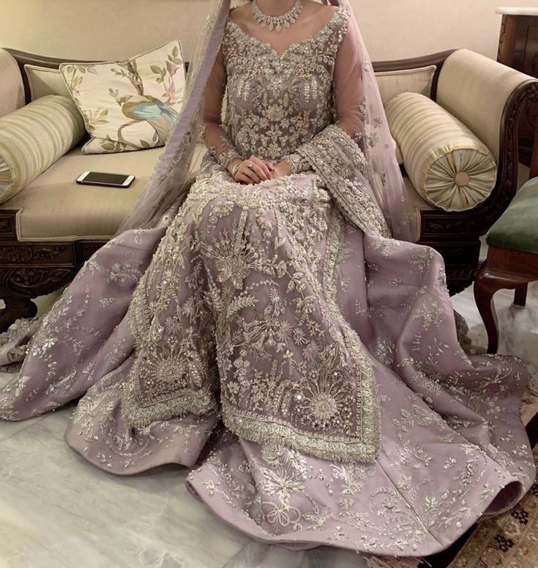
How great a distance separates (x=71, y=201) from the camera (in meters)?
2.23

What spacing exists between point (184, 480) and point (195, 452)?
0.08 meters

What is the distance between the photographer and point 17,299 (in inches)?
90.9

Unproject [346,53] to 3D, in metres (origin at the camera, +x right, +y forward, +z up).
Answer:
(0.23, 1.95, 0.69)

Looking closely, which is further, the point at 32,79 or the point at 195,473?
the point at 32,79

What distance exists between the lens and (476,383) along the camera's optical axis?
6.10ft

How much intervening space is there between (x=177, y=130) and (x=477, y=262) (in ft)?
3.63

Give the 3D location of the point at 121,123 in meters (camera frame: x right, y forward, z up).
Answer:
(-0.61, 2.69, 0.66)

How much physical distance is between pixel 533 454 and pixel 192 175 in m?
1.34

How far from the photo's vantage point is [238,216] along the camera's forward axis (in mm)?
1667

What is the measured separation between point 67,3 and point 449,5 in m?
1.72

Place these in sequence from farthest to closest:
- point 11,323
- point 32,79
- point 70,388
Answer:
point 32,79
point 11,323
point 70,388

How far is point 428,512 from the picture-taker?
148 cm

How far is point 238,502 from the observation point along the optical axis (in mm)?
1525

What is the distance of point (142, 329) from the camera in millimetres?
1824

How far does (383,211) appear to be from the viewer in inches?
82.2

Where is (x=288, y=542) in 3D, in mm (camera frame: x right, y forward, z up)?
(43, 1421, -562)

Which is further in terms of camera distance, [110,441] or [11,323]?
[11,323]

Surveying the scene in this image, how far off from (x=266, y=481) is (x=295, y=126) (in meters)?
1.07

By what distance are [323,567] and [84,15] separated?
2574 mm

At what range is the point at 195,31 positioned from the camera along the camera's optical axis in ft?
9.79

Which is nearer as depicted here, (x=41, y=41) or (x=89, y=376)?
(x=89, y=376)

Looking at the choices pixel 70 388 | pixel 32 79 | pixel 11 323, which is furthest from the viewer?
pixel 32 79
